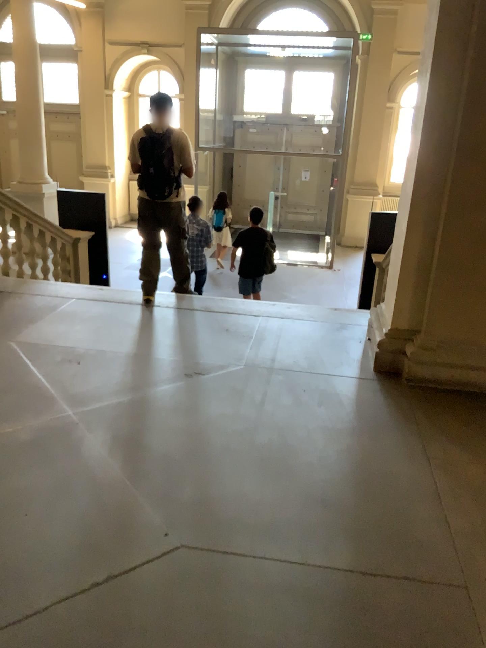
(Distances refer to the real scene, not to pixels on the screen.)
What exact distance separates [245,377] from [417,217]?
1.43 m

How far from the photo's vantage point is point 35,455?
2500 millimetres

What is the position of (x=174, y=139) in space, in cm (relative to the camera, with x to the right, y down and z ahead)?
(-55, -146, 447)

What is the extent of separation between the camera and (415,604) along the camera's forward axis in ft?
5.94

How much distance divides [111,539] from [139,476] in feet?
1.31

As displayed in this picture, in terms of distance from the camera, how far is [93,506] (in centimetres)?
219

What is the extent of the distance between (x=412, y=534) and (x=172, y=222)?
3322 millimetres

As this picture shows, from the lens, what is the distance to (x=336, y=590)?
1.86m

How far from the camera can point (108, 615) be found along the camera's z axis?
171 cm

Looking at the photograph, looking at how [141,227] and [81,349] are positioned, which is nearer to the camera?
[81,349]

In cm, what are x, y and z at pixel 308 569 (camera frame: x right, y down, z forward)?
(24, 90, 194)

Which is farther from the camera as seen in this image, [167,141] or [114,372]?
[167,141]

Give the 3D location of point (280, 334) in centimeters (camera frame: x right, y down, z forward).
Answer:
(29, 13, 411)

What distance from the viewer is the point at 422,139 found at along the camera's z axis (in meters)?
3.14

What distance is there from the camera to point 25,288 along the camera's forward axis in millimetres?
4961

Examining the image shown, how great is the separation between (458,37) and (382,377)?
1975 mm

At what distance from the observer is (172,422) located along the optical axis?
2.85 m

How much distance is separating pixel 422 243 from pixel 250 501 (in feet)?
6.26

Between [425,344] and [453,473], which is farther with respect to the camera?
[425,344]

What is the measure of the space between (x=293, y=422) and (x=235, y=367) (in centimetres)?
75

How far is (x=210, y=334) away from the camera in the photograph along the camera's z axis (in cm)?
405

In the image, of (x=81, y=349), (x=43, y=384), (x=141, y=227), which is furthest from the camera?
(x=141, y=227)

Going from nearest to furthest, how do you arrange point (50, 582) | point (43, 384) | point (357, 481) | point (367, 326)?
point (50, 582) → point (357, 481) → point (43, 384) → point (367, 326)
